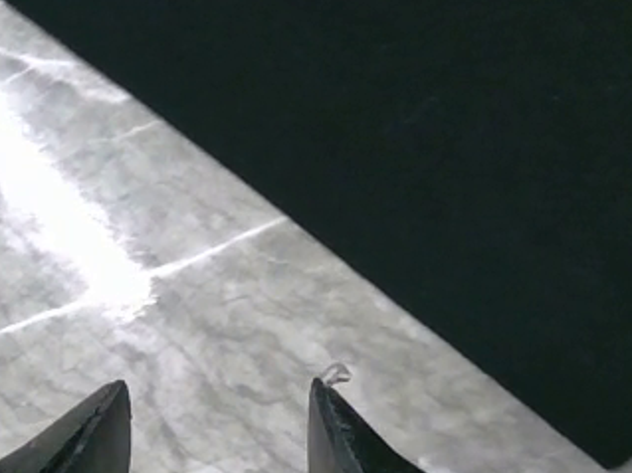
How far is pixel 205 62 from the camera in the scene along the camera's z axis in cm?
24.8

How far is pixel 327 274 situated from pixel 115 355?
0.077 meters

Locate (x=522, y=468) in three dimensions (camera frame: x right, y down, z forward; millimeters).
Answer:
(61, 70, 235)

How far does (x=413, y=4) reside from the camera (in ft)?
0.780

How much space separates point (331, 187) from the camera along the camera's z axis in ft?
0.791

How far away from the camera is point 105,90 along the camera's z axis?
25.6cm

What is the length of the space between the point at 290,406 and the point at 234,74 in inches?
4.17

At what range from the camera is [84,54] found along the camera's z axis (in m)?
0.256

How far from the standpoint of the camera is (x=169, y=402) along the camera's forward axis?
252 mm

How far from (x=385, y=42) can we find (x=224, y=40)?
0.162ft

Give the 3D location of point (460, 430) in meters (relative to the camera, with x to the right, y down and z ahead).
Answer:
(0.044, 0.059, 0.237)

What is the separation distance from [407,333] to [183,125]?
96 mm

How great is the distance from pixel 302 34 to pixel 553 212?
9.1 cm

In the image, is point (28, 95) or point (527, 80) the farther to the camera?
point (28, 95)

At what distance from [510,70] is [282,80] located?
2.62 inches

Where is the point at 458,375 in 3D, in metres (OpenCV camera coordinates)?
(0.043, 0.042, 0.238)

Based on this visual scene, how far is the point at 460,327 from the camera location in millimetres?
233

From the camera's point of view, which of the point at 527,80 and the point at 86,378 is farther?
the point at 86,378

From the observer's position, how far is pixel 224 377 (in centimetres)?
24.9

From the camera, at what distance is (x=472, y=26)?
0.235m
